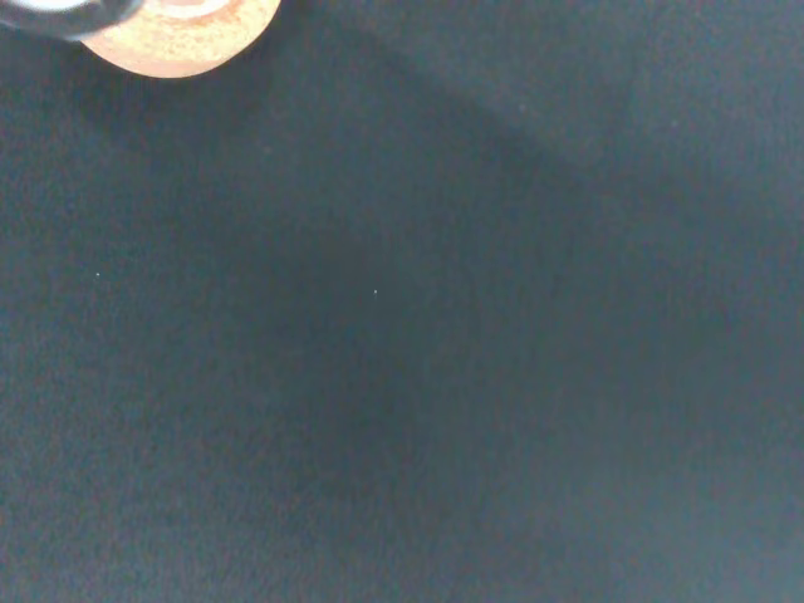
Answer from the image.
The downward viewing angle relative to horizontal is 63 degrees.
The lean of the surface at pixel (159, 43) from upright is 77 degrees.
